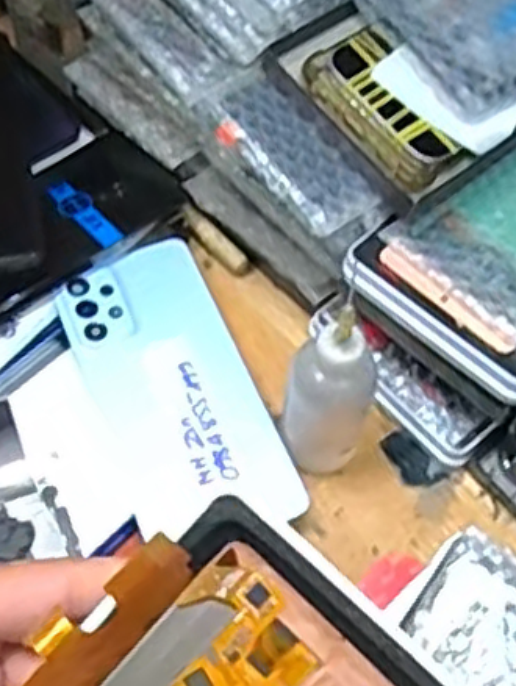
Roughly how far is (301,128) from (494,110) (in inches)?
3.27

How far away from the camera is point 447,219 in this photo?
40.9 cm

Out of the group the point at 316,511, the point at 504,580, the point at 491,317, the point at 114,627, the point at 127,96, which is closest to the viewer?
the point at 114,627

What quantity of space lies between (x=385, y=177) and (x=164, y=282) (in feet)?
0.427

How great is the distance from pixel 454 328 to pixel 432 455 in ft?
0.244

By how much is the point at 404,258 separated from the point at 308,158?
0.196 ft

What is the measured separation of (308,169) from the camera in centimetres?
40.0

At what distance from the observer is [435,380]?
438 millimetres

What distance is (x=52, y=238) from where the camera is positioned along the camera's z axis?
0.488 metres

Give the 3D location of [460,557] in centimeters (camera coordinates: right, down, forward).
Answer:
(7.3, 7.7, 34.6)

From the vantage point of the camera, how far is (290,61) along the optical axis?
0.414 m

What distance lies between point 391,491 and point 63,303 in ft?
0.583

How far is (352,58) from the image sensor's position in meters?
0.407

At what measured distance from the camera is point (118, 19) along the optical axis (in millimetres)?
446

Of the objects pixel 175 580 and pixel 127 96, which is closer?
pixel 175 580

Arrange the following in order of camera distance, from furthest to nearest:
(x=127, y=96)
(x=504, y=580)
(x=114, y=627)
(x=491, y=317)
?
(x=127, y=96), (x=491, y=317), (x=504, y=580), (x=114, y=627)

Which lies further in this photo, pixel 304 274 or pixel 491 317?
pixel 304 274

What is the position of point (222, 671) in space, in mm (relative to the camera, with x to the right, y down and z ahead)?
(-9, 87, 259)

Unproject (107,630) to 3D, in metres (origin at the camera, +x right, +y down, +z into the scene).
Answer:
(-0.039, 0.075, 0.254)

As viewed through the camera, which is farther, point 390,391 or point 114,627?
point 390,391

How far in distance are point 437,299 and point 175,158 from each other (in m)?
0.168

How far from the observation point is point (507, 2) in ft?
1.356

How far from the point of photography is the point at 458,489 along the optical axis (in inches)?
17.01
